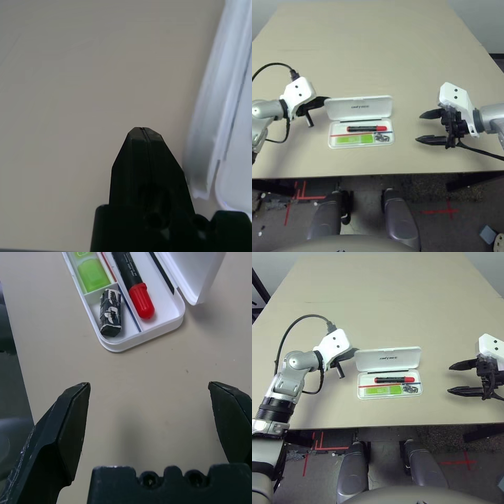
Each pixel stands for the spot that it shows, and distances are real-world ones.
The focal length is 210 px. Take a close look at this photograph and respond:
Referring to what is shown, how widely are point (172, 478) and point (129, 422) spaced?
0.387 ft

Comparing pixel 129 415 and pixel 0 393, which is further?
pixel 0 393

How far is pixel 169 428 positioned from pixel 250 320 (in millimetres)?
129

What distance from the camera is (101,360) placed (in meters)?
0.196

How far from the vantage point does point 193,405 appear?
6.94 inches

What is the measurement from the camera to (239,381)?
17.8cm

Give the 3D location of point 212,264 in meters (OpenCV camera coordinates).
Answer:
(0.065, -0.086, 0.153)

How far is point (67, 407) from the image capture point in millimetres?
91

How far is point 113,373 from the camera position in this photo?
0.627 ft

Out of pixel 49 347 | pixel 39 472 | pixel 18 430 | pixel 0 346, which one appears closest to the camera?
pixel 39 472

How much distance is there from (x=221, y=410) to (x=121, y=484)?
0.223 ft

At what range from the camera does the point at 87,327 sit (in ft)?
0.679

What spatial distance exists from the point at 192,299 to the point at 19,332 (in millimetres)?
171

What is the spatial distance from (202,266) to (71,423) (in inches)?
6.17

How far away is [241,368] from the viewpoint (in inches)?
7.11

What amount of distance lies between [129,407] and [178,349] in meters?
0.071

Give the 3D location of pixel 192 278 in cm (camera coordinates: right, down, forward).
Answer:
(5.9, -8.8, 17.9)

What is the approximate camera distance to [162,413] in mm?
177

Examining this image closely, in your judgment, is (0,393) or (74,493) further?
(0,393)

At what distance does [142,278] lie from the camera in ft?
0.696

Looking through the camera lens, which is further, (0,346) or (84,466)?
(0,346)

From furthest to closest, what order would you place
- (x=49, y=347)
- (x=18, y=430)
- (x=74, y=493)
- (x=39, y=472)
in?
(x=18, y=430)
(x=49, y=347)
(x=74, y=493)
(x=39, y=472)

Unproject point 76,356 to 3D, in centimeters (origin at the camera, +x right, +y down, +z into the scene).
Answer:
(-4.7, -2.0, 19.9)
